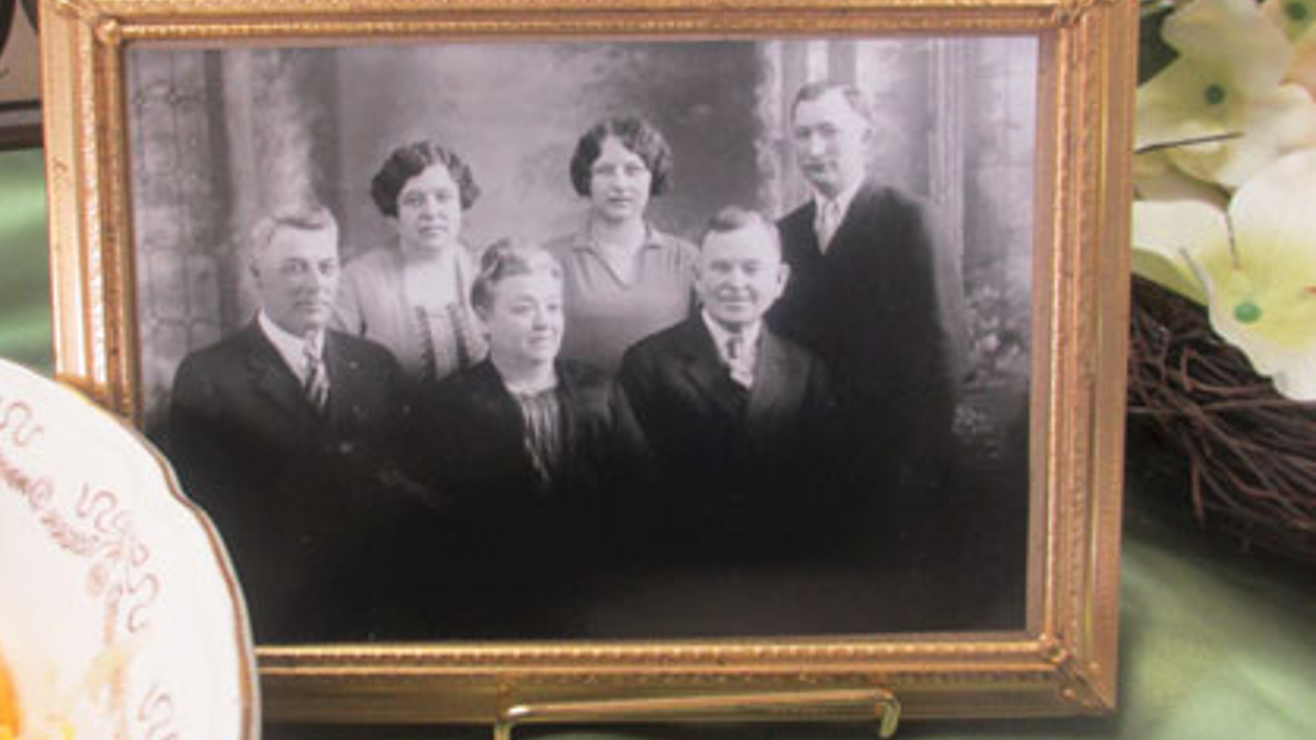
Q1. I'd like the real length of the family portrait photo, please. Give it in cm. Roughly is fine. Return JSON.
A1. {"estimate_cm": 17}

Q2. What distance separates the family portrait photo from the camera? Give it in cm. Roughly is fine. Return JSON.
A2. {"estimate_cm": 40}

Q3. Estimate the real-world distance between the family portrait photo at <596, 329> and the gold picture frame at <656, 42>. Give it in cm. Roughly is fine. Return JSON.
A3. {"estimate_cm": 6}

